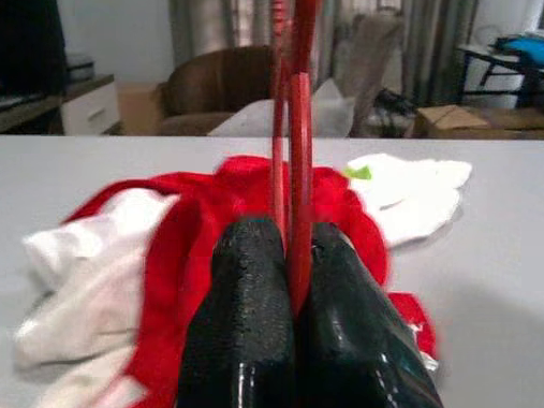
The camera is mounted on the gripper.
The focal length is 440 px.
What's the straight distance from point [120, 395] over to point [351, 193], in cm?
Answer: 24.0 cm
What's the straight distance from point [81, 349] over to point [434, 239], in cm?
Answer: 32.4 cm
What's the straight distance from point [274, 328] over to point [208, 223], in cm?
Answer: 22.8 cm
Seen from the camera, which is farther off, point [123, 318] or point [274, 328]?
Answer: point [123, 318]
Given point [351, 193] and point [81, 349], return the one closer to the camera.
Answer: point [81, 349]
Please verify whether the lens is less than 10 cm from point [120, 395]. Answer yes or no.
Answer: no
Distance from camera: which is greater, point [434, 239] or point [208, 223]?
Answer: point [434, 239]
